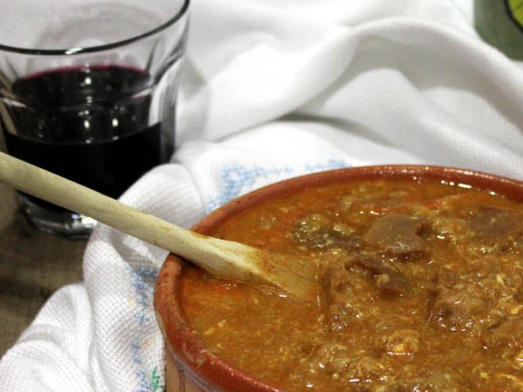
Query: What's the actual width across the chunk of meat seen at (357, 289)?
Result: 0.024 m
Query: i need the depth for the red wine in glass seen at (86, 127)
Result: 0.630 m
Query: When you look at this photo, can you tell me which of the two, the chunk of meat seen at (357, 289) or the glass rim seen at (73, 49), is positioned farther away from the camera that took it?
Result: The glass rim
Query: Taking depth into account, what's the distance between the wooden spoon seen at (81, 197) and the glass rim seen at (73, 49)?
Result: 0.099 m
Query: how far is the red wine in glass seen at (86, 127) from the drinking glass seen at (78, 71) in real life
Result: 0.027 m
